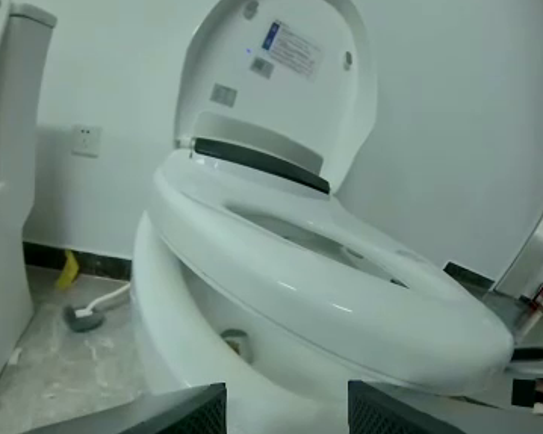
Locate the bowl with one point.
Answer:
[260,381]

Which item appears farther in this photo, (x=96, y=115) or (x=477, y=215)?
(x=477, y=215)

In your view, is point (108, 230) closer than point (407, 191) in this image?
Yes

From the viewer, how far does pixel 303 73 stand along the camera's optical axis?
20.45 inches

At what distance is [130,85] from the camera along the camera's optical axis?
20.78 inches

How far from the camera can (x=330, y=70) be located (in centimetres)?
53.9

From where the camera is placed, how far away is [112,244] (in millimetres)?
651

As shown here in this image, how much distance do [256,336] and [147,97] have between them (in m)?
0.646

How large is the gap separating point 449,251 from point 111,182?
1.494 meters

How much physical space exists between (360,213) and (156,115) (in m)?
0.717

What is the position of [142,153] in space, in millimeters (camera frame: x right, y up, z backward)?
(-347, 184, -593)

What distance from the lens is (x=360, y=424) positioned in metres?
0.059

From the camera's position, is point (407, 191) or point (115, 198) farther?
point (407, 191)

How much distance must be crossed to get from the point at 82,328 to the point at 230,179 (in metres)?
0.552

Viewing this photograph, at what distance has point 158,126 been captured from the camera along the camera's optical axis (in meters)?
0.580

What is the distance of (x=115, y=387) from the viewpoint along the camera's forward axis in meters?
0.367

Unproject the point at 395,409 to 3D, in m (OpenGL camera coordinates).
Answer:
(0.038, -0.057, -0.048)

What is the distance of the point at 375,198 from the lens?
0.802 m
